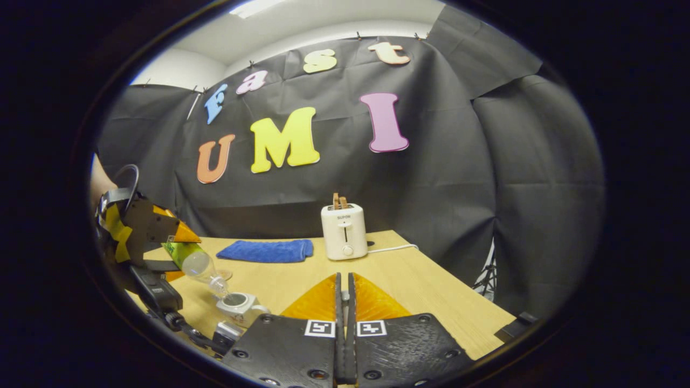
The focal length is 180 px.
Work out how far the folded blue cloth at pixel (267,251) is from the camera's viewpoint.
It's roughly 532 millimetres from the lens.

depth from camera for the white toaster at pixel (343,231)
Its depth is about 472 millimetres.

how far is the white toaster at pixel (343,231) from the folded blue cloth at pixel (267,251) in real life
Close to 295 millimetres.

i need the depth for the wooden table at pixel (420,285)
It's about 287 millimetres away.

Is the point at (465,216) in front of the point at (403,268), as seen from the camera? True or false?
False.

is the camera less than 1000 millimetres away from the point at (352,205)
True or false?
True.

